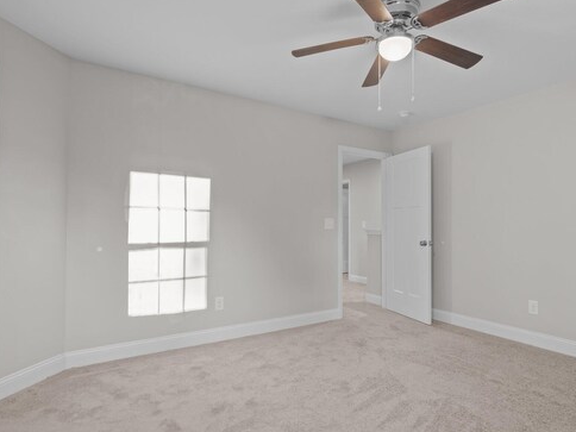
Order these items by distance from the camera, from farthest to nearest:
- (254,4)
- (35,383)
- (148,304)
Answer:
(148,304) → (35,383) → (254,4)

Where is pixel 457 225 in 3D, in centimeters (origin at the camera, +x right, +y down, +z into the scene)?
(194, 11, 415)

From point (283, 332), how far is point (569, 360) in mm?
2567

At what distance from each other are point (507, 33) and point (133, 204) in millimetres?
3121

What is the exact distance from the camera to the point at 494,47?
8.70 feet

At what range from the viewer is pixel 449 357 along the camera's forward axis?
3098mm

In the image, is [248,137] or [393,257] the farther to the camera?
[393,257]

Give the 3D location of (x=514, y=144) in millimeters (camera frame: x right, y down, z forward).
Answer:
(2270, -713, 3631)

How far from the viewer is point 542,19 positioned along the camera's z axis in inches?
90.3

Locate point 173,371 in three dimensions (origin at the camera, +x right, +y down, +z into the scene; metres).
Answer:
(-0.87, 1.19, 2.84)

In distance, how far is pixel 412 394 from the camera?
2423 mm

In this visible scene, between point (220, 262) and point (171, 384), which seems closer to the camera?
point (171, 384)

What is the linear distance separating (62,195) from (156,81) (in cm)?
127

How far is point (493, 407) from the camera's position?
2.23 meters

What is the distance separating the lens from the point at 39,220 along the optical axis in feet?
8.91

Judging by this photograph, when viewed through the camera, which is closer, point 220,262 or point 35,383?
point 35,383

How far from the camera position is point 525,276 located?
3.52 meters

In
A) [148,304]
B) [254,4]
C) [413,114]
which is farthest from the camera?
[413,114]

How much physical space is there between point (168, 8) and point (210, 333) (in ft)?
8.81

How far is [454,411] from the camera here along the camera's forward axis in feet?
7.21

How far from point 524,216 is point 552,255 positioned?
1.45ft

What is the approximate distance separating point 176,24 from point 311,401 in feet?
8.52

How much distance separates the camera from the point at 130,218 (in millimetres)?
3205
